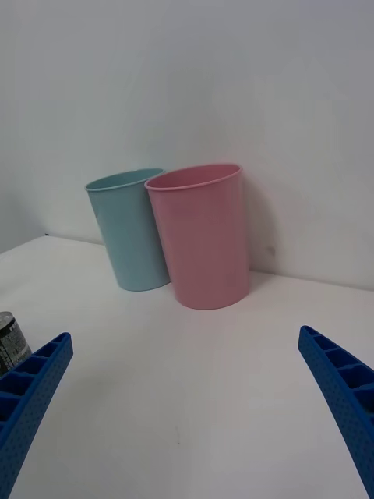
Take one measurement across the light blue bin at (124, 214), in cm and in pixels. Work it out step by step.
Actual size ≈ 26.1 cm
Edge pixels: (123, 172), (130, 290)
Apparent size = √((130 - 123)² + (290 - 172)²) = 118 px
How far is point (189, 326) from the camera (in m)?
0.511
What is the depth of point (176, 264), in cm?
53.0
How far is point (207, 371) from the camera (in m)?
0.415
